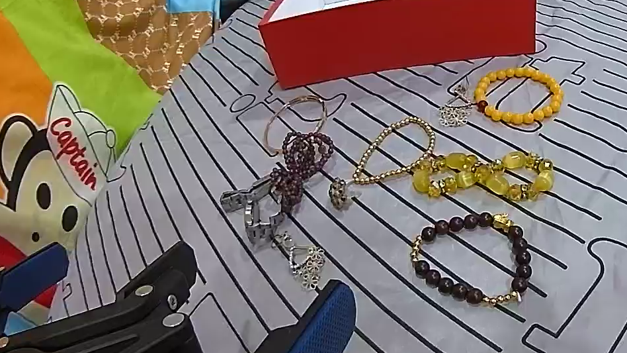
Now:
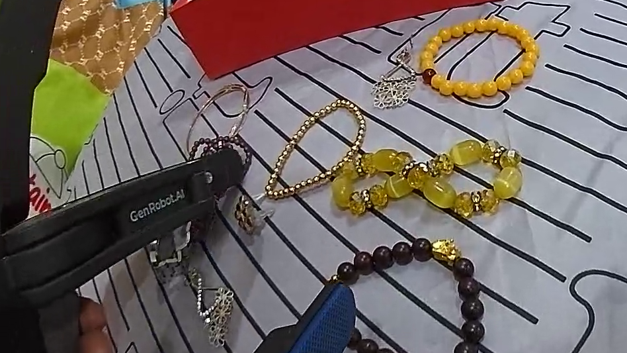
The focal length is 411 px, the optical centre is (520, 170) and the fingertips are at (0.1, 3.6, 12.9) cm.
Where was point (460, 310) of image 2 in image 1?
[514, 260]
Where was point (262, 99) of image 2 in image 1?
[339, 110]
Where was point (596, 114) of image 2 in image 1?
[605, 140]
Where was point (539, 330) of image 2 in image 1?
[567, 273]
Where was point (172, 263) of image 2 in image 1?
[264, 226]
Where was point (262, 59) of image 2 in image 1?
[332, 79]
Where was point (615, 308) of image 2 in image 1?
[618, 263]
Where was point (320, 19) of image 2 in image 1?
[384, 54]
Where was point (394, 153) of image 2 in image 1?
[463, 156]
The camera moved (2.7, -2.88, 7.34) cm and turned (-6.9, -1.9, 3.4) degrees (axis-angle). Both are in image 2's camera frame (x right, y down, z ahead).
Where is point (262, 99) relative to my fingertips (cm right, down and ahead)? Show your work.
Same point in image 1: (339, 110)
Lens distortion: too large to triangulate
Estimated depth ~ 21.4 cm
Right of the camera ~ -15.9 cm
Down from the camera ~ -4.4 cm
From the fingertips = (right, down, depth) - fingertips = (-15.9, -4.4, 21.4) - (0.1, 3.6, 12.9) = (-16.0, -8.0, 8.5) cm
If I closed now, would that point be between the fingertips? no
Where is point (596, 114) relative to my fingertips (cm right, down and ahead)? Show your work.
Same point in image 1: (605, 140)
Lens distortion: small
With the camera's turn undone = (605, 140) rotated by (6.9, 1.9, -3.4) degrees = (617, 84)
Disparity in y = 84 - 114 = -30 px
Pixels from centre = 84 - 170 = -86 px
Depth = (focal length * move down - pixels from centre * move ahead) / disparity = (411 * (-2.88) - (-86) * 7.34) / (-30) = (-1183.68 - (-631.24)) / (-30) = -552.44 / (-30) = 18.4 cm
Right of the camera = (x - centre x) * depth / focal length = (596 - 520) * 18.4 / 411 = 3.4 cm
Down from the camera = (y - centre y) * depth / focal length = (114 - 170) * 18.4 / 411 = -2.5 cm
From the fingertips = (right, down, depth) - fingertips = (3.4, -2.5, 18.4) - (0.1, 3.6, 12.9) = (3.3, -6.1, 5.5) cm
If I closed now, would that point be between the fingertips? no
